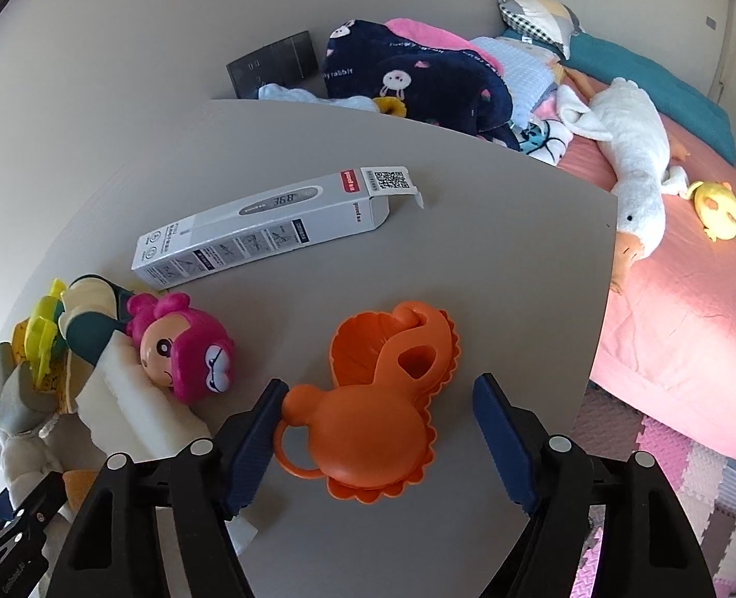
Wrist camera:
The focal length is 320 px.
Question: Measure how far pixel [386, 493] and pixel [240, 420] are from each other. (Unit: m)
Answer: It comes to 0.051 m.

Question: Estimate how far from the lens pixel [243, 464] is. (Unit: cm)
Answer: It's roughly 7.3 cm from the lens.

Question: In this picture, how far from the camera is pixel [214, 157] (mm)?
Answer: 240 mm.

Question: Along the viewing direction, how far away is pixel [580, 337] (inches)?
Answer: That's 4.9 in.

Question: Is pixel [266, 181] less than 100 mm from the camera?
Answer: no

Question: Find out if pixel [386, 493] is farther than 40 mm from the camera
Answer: yes

